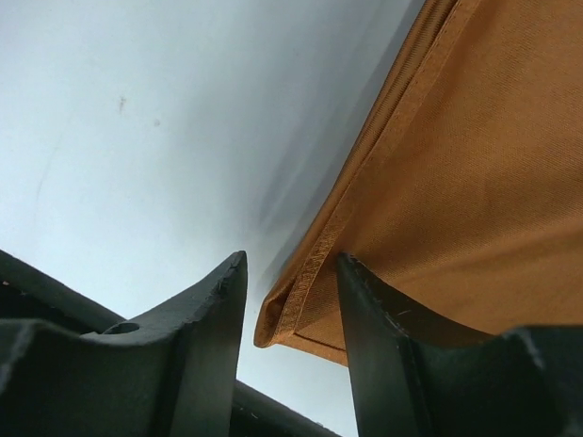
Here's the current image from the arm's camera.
(1) Quick sanity check: the point at (299, 243) more than 8 inches out from the camera?
Solution: No
(2) Quick sanity check: the cloth @ (460, 180) more than 4 inches out from the camera?
Solution: Yes
(3) Quick sanity check: the point at (225, 307) more than 7 inches out from the camera?
Solution: No
(4) Quick sanity check: the point at (361, 305) more than 5.2 inches out from the camera?
Solution: No
(5) Quick sanity check: the point at (153, 217) more than 9 inches out from the camera?
Solution: No
(6) Quick sanity check: the point at (52, 112) more than 9 inches out from the camera?
Solution: No
(7) How far away from the viewer does the point at (403, 48) sit (inches)? Leave out the unit.
Solution: 4.9
(8) What's the depth to the point at (101, 135) (inches)? Leave out the unit.
Solution: 6.0
